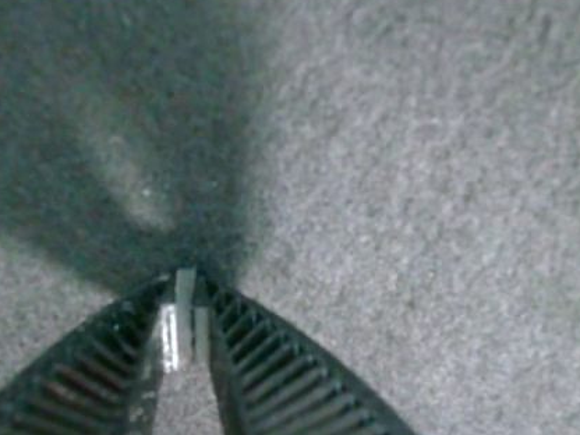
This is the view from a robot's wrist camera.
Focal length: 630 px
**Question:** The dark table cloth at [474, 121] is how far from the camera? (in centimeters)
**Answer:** 13.4 cm from the camera.

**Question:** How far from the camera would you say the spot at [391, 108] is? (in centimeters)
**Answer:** 13.2 cm or so.

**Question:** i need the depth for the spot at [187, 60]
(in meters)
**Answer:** 0.126 m from the camera.

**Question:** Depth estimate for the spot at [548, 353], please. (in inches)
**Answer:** About 6.3 in from the camera.

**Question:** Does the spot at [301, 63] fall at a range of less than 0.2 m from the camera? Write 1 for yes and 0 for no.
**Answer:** 1

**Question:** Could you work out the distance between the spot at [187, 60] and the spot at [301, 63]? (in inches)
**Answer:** About 0.9 in.

